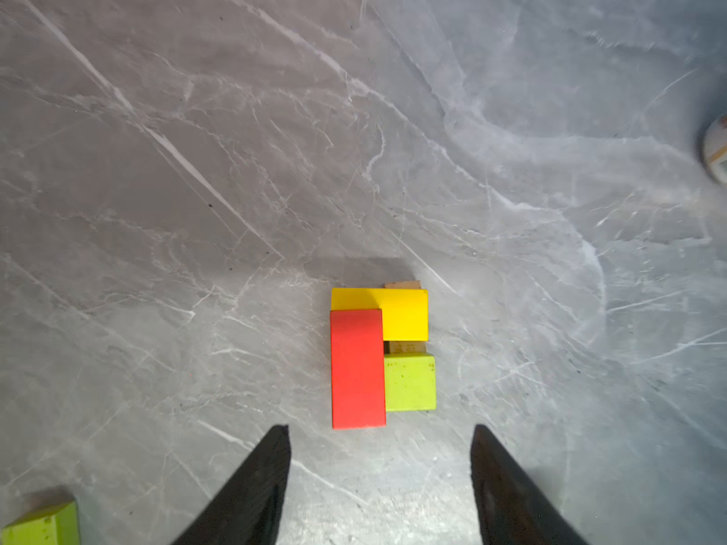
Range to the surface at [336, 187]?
Estimated at 22.9 centimeters.
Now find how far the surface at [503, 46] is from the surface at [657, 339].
Just about 24.5 centimeters.
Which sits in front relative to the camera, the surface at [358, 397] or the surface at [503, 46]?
The surface at [358, 397], it seems.
